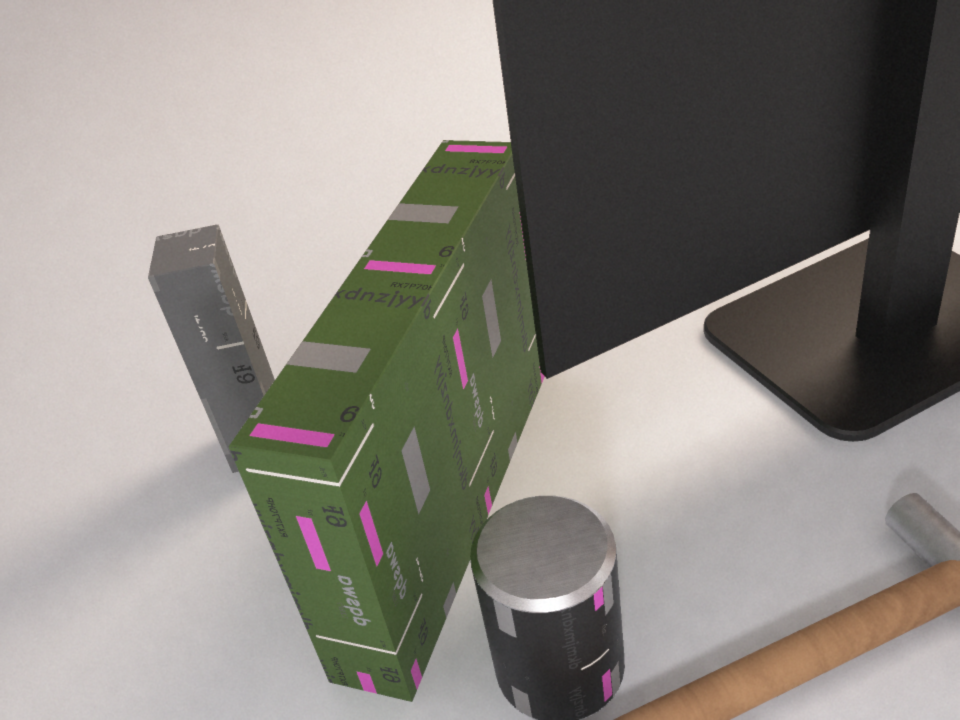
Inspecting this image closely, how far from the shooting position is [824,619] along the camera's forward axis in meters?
0.538

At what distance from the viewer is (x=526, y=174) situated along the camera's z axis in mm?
510

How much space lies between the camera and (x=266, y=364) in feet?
2.345

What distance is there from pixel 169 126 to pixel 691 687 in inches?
38.42

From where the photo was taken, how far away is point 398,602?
20.54 inches

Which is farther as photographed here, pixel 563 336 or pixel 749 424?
pixel 749 424

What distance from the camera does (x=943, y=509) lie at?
0.609m

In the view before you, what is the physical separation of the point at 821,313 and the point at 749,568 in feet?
0.813

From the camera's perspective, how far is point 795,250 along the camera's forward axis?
0.645 metres

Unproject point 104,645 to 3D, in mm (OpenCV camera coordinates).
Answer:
(-238, 181, 618)

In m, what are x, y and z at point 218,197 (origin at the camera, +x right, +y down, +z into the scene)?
(-0.283, -0.176, 1.054)

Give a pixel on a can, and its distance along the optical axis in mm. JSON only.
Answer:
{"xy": [551, 606], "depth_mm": 466}

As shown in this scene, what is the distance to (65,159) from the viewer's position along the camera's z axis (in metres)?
1.182

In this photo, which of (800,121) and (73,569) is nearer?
(800,121)

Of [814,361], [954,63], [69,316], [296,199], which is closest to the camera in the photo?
[954,63]

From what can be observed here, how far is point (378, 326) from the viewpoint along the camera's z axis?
0.502 metres

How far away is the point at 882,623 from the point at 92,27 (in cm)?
147.5

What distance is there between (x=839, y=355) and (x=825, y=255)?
14.3cm
